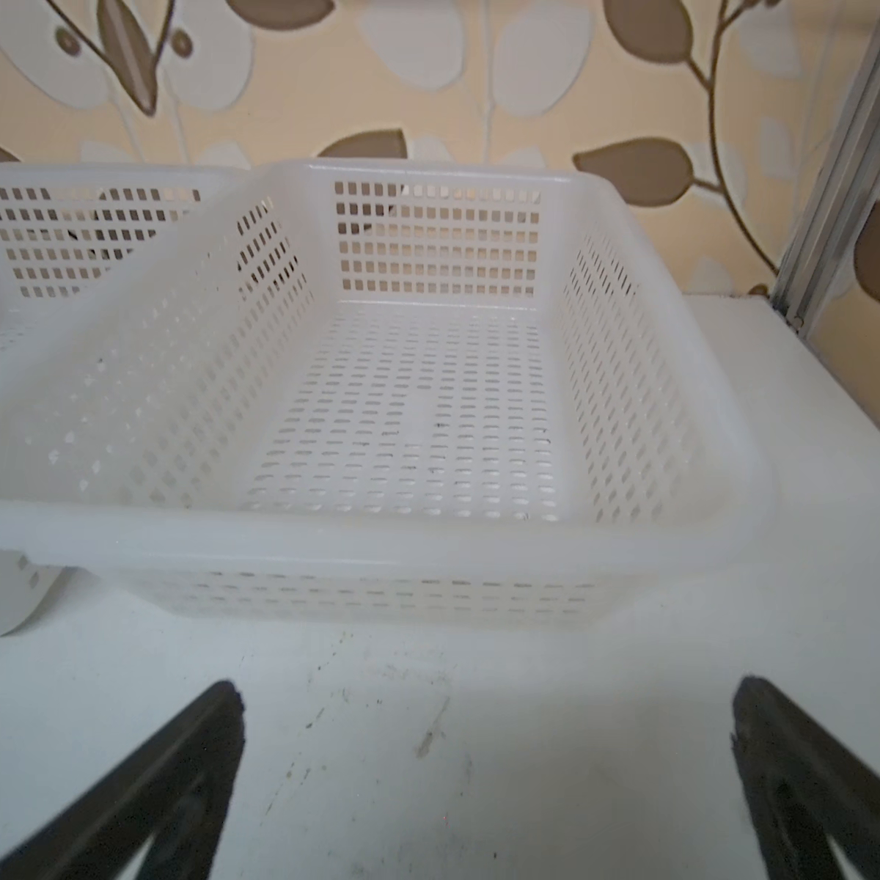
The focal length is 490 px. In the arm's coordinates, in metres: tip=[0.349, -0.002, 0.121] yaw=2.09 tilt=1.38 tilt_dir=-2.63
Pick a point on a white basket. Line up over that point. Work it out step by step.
White basket: at (390, 401)
Going straight down, the gripper lands at: (470, 874)
Offset right in the image: about -0.058 m
Offset up in the image: about 0.227 m
Image right, in the arm's axes = (cos(yaw), sin(yaw)) = (cos(2.09), sin(2.09)) = (-0.496, 0.868)
Image up, in the arm's axes = (-sin(yaw), cos(yaw)) = (-0.868, -0.496)
Move = offset right * image right + offset up * image up = -0.058 * (-0.496, 0.868) + 0.227 * (-0.868, -0.496) = (-0.168, -0.163) m
Goal = tip + move = (0.349, -0.002) + (-0.168, -0.163) = (0.181, -0.165) m
Distance to move = sqrt((-0.168)^2 + (-0.163)^2) = 0.234 m
Lined up already (within 0.02 m)? 0.234 >= 0.02, so no
